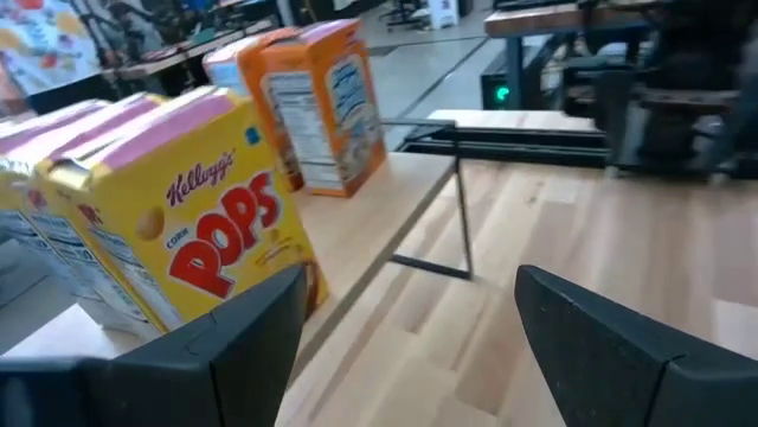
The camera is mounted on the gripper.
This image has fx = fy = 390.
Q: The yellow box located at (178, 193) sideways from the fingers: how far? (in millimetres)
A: Close to 87 millimetres left.
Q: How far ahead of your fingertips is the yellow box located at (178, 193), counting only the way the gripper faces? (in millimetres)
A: Approx. 41 millimetres.
